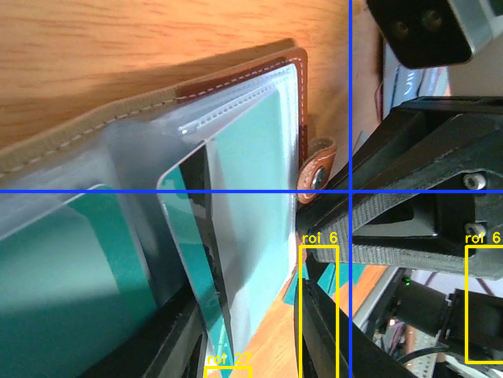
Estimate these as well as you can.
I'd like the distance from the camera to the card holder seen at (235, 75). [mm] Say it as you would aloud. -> Eighty-six millimetres.
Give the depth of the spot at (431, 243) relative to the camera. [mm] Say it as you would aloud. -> One hundred twenty-nine millimetres.
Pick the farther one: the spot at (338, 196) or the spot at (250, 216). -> The spot at (338, 196).
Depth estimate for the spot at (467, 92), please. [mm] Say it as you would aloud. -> One hundred forty-eight millimetres.
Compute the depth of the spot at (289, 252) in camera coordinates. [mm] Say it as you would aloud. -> One hundred thirty-one millimetres.
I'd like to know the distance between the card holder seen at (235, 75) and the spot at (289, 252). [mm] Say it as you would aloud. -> Seventy-seven millimetres.
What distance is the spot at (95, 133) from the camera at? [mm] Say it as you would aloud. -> Sixty-one millimetres.
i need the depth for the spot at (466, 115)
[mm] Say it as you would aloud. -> One hundred sixteen millimetres.
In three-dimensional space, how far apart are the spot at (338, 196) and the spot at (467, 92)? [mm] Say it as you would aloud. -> Eighty-five millimetres.
